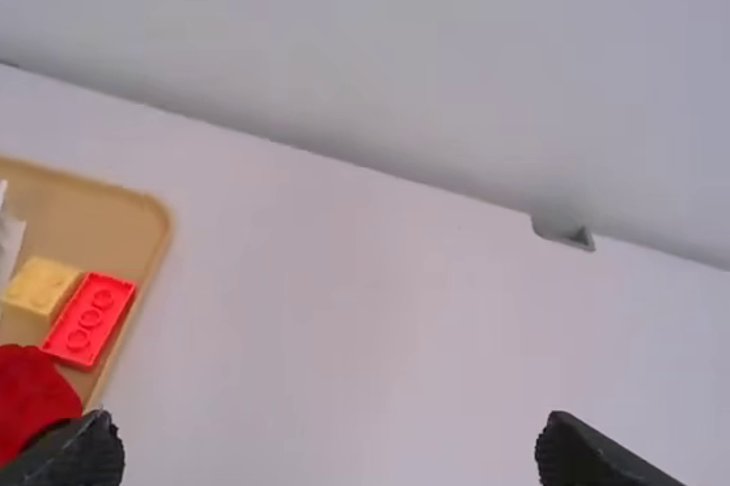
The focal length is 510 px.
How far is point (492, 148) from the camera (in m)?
0.49
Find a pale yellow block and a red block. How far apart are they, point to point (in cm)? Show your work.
Pale yellow block: pixel (43, 288), depth ≈ 31.1 cm
Red block: pixel (90, 320), depth ≈ 31.6 cm
Gap across the image ≈ 3.4 cm
Depth gap = 31.6 - 31.1 = 0.5 cm
Distance = √(gap across the image² + depth gap²) = √(3.4² + 0.5²) = 3.4 cm
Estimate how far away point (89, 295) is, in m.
0.33
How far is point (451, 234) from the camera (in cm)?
46.7
